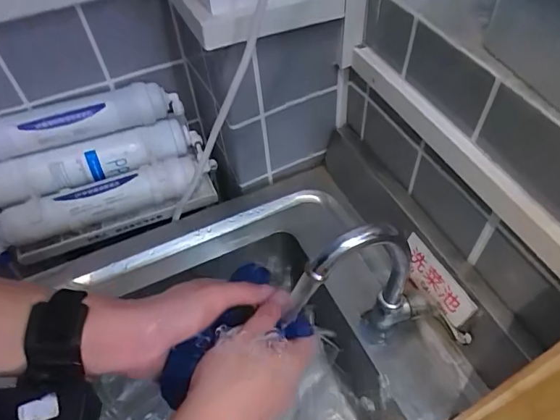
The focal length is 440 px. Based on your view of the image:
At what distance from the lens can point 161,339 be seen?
0.327 m

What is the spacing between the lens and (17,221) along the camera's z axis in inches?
20.51

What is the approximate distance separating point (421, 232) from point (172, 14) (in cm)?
41.7

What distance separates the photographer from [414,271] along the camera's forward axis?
1.521ft

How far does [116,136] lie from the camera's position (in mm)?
536

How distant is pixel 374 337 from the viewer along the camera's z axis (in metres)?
0.457

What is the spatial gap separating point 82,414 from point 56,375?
1.33 inches

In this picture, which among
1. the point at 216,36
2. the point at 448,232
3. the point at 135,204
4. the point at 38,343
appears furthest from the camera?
the point at 135,204

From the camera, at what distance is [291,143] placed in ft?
1.876

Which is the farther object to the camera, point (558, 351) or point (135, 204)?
point (135, 204)

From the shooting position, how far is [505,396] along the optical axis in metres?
0.312

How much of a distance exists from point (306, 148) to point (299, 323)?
0.943 feet

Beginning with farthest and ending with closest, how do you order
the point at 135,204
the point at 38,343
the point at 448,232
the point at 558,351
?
the point at 135,204 > the point at 448,232 > the point at 38,343 > the point at 558,351

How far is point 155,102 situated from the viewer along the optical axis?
579 millimetres

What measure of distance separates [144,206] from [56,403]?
0.297m

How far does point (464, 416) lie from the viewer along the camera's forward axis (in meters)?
0.363

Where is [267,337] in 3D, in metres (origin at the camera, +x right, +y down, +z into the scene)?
(-0.009, 0.094, 0.321)

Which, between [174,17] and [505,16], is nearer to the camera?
[505,16]

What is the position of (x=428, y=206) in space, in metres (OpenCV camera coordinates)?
(0.153, -0.003, 0.447)

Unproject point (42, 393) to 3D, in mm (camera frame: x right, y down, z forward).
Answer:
(-156, 120, 288)

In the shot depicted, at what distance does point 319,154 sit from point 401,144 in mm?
109

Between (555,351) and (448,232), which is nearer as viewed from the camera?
(555,351)

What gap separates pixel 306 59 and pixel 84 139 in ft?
0.942
